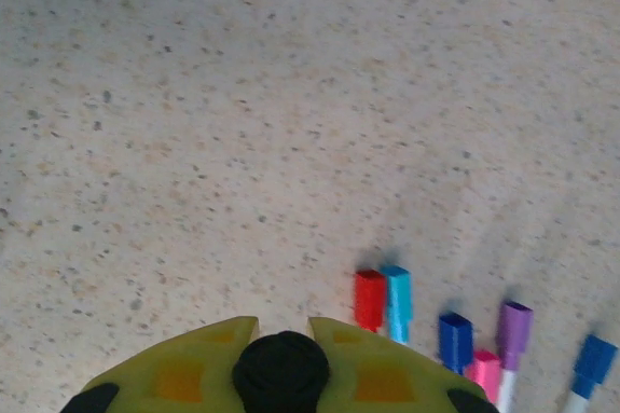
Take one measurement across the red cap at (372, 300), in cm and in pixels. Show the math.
True size: about 1.4 cm
Endpoints: (355, 300), (385, 301)
Apparent size = sqrt((385 - 355)^2 + (301 - 300)^2) = 30 px
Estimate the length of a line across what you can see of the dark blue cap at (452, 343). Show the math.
True size: about 1.6 cm
Endpoints: (439, 343), (472, 343)
Apparent size = 472 - 439 = 33 px
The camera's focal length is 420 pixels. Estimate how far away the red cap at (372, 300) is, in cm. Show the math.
Distance from the camera = focal length * true size / apparent size = 420 * 1.4 / 30 = 19.6 cm
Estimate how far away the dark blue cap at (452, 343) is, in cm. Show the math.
Distance from the camera = focal length * true size / apparent size = 420 * 1.6 / 33 = 20.4 cm
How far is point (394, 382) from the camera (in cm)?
7.0
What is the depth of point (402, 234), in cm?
20.5
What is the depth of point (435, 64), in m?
0.200
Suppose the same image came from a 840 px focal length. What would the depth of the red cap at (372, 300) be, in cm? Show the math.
Distance from the camera = focal length * true size / apparent size = 840 * 1.4 / 30 = 39.2 cm
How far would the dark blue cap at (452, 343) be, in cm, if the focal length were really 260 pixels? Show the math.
Distance from the camera = focal length * true size / apparent size = 260 * 1.6 / 33 = 12.6 cm
